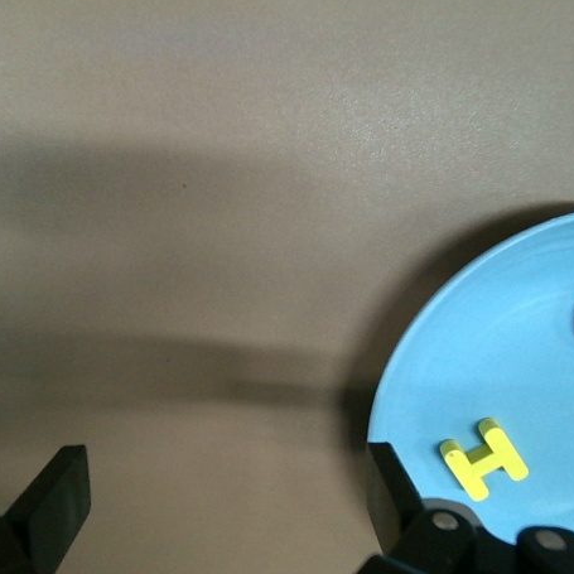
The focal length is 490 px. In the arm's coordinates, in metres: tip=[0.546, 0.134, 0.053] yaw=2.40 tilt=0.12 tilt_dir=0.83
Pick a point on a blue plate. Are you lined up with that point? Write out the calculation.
Blue plate: at (497, 350)
Spot straight below the gripper: (234, 377)
Offset right in the image ≈ 0.116 m
Offset up in the image ≈ 0.013 m
Image right, in the arm's axes = (cos(yaw), sin(yaw)) = (cos(2.40), sin(2.40)) = (-0.737, 0.675)
Image up, in the arm's axes = (-sin(yaw), cos(yaw)) = (-0.675, -0.737)
Move = offset right × image right + offset up × image up = 0.116 × (-0.737, 0.675) + 0.013 × (-0.675, -0.737) = (-0.094, 0.069) m
New position = tip + move = (0.546, 0.134) + (-0.094, 0.069) = (0.452, 0.203) m
Length of the move = √((-0.094)² + 0.069²) = 0.117 m
Lined up (within 0.02 m)? 0.117 ≥ 0.02, so no
